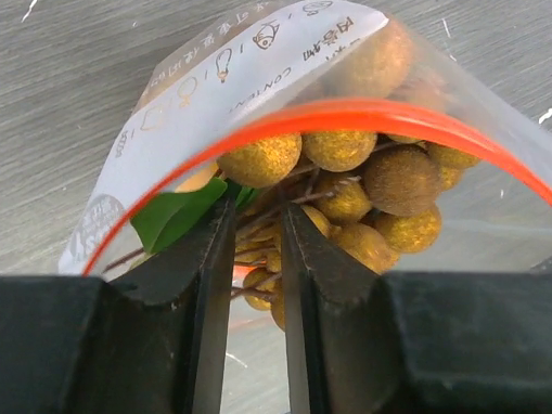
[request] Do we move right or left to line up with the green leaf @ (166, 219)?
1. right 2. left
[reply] 2. left
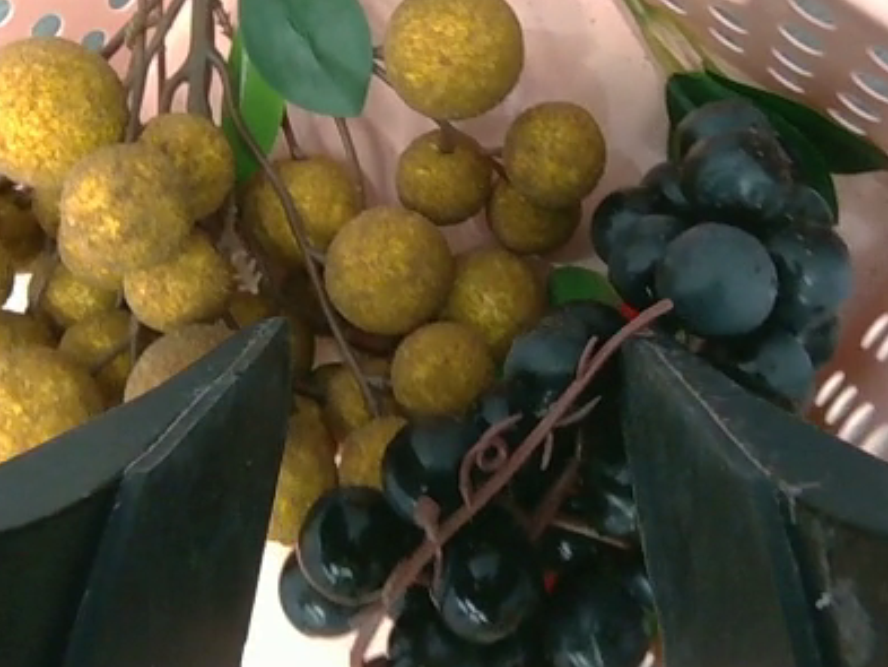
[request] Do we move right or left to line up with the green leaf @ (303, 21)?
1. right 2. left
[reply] 2. left
